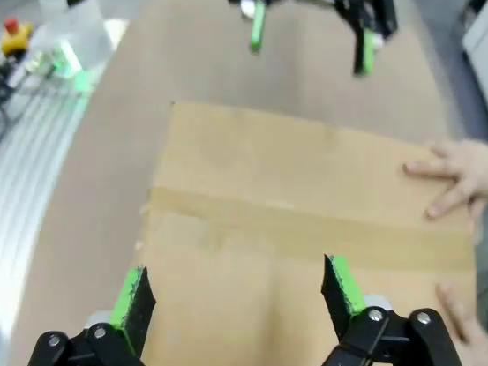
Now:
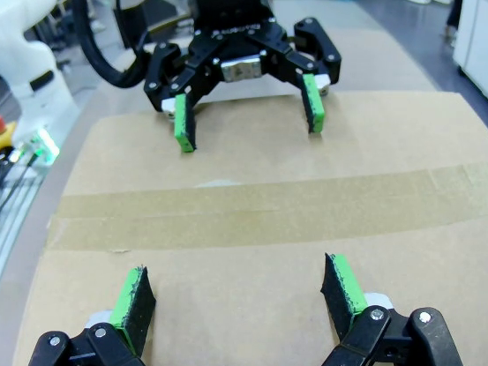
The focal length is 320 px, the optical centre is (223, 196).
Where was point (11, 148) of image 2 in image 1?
[23, 51]
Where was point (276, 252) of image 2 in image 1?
[319, 267]
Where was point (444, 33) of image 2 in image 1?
[461, 11]
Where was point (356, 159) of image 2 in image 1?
[377, 205]
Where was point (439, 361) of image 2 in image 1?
on the gripper
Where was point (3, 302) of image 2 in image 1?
[50, 241]
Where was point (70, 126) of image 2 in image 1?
[93, 42]
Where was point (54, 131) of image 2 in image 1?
[77, 46]
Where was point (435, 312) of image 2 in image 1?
on the gripper
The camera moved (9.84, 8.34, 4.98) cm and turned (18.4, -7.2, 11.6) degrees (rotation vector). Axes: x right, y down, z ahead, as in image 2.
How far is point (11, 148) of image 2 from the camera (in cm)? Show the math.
Same point in image 1: (23, 51)
Lens distortion: too large to triangulate
Estimated depth: about 68.1 cm
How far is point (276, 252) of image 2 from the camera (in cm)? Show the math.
Same point in image 1: (319, 267)
Lens distortion: small
With the camera's turn undone = (319, 267) rotated by (-18.4, 7.2, -11.6) degrees = (407, 364)
Parallax in x = 407 - 276 = 131 px
Pixels from centre = 407 - 223 = 184 px
Depth = (focal length * move right - pixels from centre * move ahead) / parallax = (320 * 9.84 - 184 * 4.98) / 131 = (3148.8 - 916.32) / 131 = 2232.48 / 131 = 17.0 cm
